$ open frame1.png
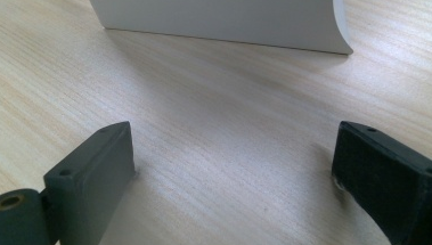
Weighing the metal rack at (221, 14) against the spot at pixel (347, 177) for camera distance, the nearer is the spot at pixel (347, 177).
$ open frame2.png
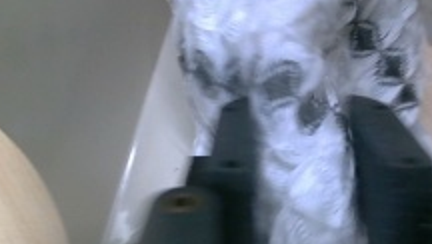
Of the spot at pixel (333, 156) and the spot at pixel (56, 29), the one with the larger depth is the spot at pixel (56, 29).
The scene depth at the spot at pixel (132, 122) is 144 mm.
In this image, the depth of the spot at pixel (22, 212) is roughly 144 mm.
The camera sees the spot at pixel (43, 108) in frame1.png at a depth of 116 mm.
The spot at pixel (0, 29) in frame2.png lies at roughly 93 mm from the camera.
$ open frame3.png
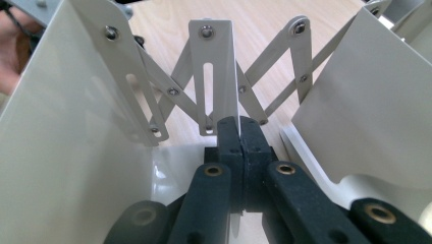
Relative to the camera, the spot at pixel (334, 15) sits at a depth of 380 mm.
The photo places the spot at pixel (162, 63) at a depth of 319 mm.
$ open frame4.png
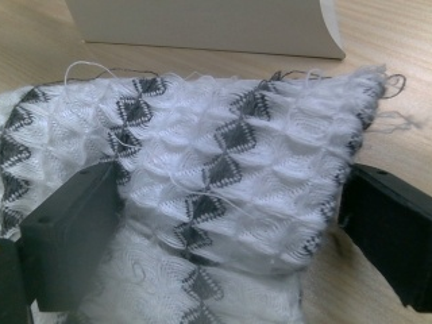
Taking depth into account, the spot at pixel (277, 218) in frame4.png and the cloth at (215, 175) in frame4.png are 21 mm apart.
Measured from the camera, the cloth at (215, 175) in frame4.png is 86 mm away.
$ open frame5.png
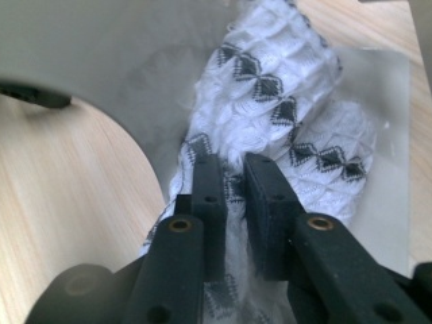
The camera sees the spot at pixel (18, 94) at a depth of 155 mm.
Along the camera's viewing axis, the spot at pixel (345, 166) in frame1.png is 83 mm out.
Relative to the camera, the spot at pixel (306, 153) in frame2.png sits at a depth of 83 mm.
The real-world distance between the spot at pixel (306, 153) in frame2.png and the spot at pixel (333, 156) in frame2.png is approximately 5 mm.
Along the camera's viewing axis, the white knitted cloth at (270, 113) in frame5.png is 112 mm out.
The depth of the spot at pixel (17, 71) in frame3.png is 183 mm.
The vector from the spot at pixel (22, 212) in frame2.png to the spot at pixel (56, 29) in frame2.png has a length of 66 mm.
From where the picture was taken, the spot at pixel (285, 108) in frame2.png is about 87 mm away.
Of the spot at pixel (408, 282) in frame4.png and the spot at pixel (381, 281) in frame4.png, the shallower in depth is the spot at pixel (408, 282) in frame4.png.
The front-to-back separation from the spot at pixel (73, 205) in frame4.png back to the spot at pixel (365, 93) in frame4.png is 23 mm.
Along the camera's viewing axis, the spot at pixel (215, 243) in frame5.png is 78 mm out.
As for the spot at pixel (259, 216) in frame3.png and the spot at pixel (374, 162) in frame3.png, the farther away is the spot at pixel (259, 216) in frame3.png.
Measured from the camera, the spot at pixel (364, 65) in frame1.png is 131 mm away.
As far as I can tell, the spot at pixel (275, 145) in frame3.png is 252 mm from the camera.
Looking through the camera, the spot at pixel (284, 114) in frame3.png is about 274 mm away.
